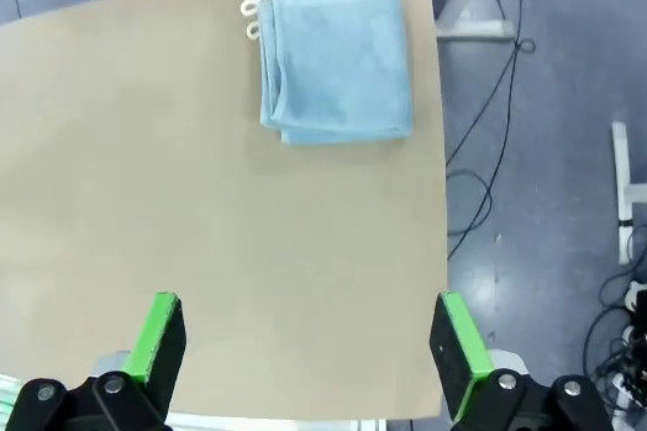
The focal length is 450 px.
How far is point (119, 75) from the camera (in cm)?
59.1
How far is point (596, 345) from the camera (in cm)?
131.0
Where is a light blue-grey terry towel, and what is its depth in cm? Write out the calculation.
Pixel: (332, 45)
Edges: (262, 68), (406, 58)
Span in pixels = √((406 - 262)² + (68 - 58)²) = 144 px
Real span ≈ 17.9 cm
Distance from the camera = focal length · real span / span in pixels = 450 · 17.9 / 144 = 55.9 cm
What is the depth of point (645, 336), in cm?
105.9
